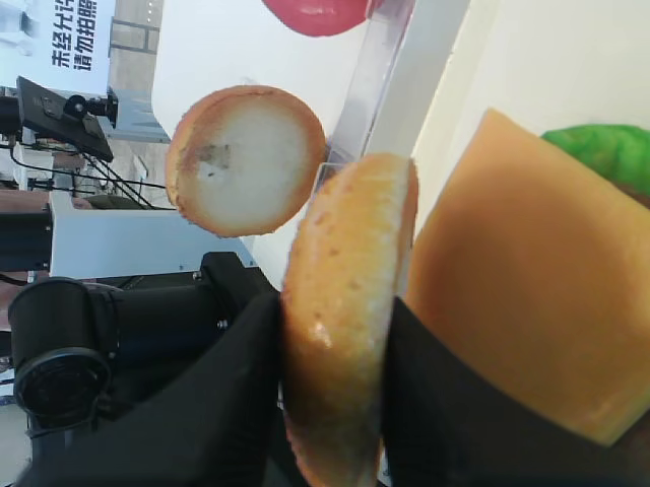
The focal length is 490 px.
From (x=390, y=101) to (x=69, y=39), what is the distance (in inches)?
102.22

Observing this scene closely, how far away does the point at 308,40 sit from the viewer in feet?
1.122

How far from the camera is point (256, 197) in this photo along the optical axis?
0.961 feet

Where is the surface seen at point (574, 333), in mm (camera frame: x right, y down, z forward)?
(67, 29, 136)

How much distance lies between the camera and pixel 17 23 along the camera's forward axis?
2.222 meters

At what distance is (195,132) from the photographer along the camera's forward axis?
0.845 feet

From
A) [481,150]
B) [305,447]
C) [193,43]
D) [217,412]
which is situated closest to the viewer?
[217,412]

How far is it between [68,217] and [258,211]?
66.1cm

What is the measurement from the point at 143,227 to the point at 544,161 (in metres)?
0.870

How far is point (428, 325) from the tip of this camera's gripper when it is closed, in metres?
0.067

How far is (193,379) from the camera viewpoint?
0.081m

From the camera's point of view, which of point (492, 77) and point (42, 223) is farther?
point (42, 223)

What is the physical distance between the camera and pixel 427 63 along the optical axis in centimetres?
23.4

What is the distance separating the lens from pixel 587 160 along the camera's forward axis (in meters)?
0.159

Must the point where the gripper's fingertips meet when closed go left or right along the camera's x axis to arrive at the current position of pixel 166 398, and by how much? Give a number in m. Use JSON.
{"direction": "left", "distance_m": 0.024}

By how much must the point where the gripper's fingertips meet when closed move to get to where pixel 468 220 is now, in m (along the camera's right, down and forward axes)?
(0.047, -0.028, 0.041)

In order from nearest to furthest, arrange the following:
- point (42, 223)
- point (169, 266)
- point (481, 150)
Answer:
point (481, 150)
point (42, 223)
point (169, 266)

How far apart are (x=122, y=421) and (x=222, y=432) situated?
0.050 feet

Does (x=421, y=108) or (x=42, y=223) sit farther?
(x=42, y=223)

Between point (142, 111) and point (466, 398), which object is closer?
point (466, 398)

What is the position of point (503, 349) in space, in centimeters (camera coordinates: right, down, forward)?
(5.4, 3.7, 15.3)

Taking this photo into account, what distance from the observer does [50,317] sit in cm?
37.9

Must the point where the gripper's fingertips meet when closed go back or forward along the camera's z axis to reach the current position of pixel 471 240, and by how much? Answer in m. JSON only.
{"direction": "forward", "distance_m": 0.040}

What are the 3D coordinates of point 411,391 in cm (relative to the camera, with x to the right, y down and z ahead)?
(1.4, 2.7, 8.1)

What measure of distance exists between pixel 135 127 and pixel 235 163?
94.2 cm

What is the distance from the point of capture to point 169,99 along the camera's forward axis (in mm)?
582

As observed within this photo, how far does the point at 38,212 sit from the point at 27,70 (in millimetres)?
1882
